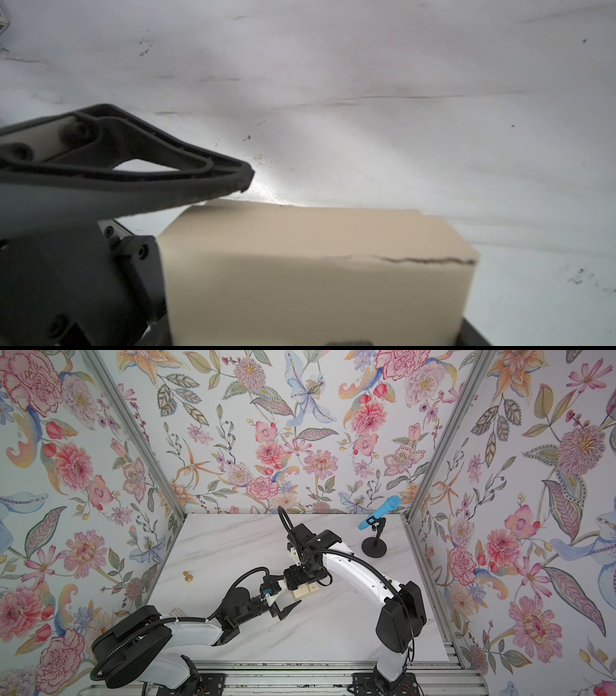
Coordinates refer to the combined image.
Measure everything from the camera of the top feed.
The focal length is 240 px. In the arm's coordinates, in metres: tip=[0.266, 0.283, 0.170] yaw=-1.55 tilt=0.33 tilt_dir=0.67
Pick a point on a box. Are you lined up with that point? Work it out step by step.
Box: pixel (320, 296)
Going straight down, the gripper lands at: (304, 313)
Error right in the image ≈ 0.009 m
Error up in the image ≈ 0.025 m
Image right, in the arm's axes = (cos(yaw), sin(yaw)) = (cos(-1.55), sin(-1.55)) = (0.021, -1.000)
Image up, in the arm's axes = (-sin(yaw), cos(yaw)) = (1.000, 0.021)
Move = error right · image right + error up · image up = 0.009 · (0.021, -1.000) + 0.025 · (1.000, 0.021) = (0.025, -0.008) m
Target = tip + move = (0.266, 0.283) + (0.025, -0.008) = (0.291, 0.275) m
Length of the move = √(0.025² + (-0.008)²) = 0.026 m
Lined up (within 0.02 m)? 0.026 ≥ 0.02, so no
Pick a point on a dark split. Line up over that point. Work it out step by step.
Dark split: pixel (425, 259)
Going straight down, the gripper lands at: (304, 313)
Error right in the image ≈ 0.036 m
Error up in the image ≈ 0.035 m
Image right, in the arm's axes = (cos(yaw), sin(yaw)) = (cos(-1.55), sin(-1.55)) = (0.021, -1.000)
Image up, in the arm's axes = (-sin(yaw), cos(yaw)) = (1.000, 0.021)
Move = error right · image right + error up · image up = 0.036 · (0.021, -1.000) + 0.035 · (1.000, 0.021) = (0.036, -0.035) m
Target = tip + move = (0.266, 0.283) + (0.036, -0.035) = (0.302, 0.248) m
Length of the move = √(0.036² + (-0.035)²) = 0.050 m
Lined up to begin with (within 0.02 m)? 0.050 ≥ 0.02, so no
